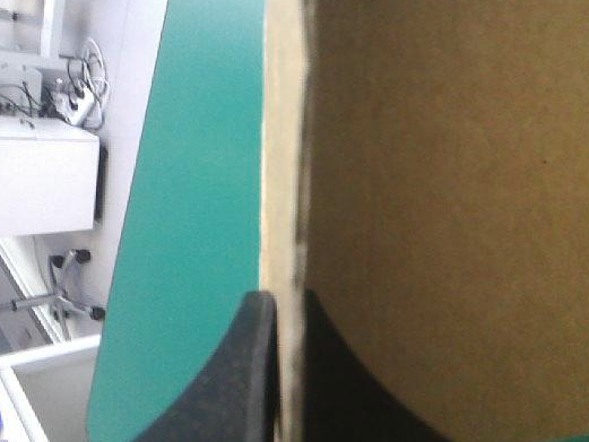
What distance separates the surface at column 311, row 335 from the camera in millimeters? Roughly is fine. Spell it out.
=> Ninety-six millimetres
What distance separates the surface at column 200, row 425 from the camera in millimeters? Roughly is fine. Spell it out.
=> Seventy-two millimetres
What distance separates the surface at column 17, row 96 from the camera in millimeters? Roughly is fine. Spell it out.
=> Two thousand two hundred forty-seven millimetres
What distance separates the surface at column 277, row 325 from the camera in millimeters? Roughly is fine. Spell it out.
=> One hundred five millimetres
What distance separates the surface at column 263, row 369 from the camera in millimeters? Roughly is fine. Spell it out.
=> Eighty-seven millimetres
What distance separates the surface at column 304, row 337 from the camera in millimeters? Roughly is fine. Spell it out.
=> Ninety-six millimetres
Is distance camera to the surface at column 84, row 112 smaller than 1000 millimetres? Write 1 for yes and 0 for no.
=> 0
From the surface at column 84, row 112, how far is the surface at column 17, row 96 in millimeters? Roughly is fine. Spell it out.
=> Two hundred sixty-one millimetres
